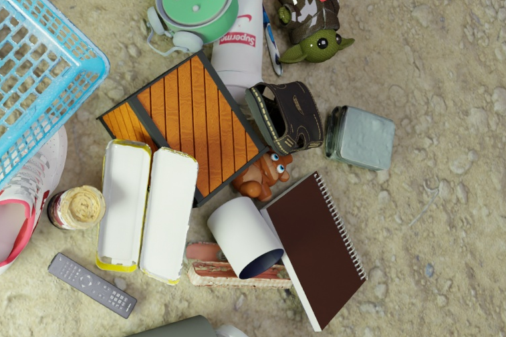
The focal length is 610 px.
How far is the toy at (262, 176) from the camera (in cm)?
99.2
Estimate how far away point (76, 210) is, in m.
0.800
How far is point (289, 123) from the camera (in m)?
0.908
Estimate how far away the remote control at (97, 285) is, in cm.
86.7
